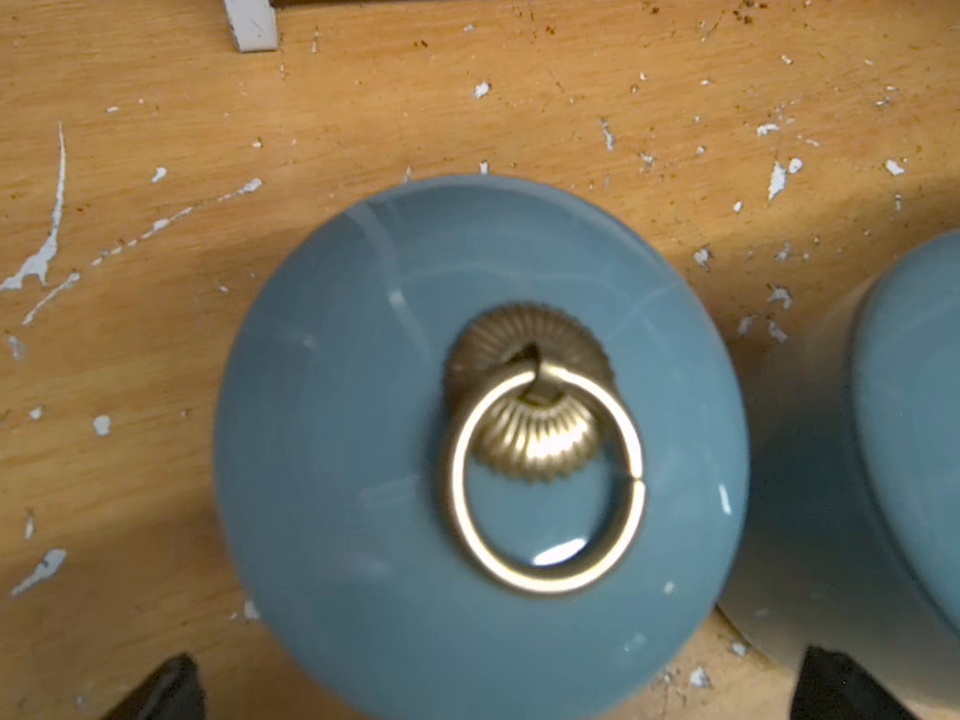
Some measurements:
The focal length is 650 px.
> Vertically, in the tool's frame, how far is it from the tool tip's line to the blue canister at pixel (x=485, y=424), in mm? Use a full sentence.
The up/down move of the end effector in its own frame that lines it up with the blue canister at pixel (x=485, y=424) is 44 millimeters up.
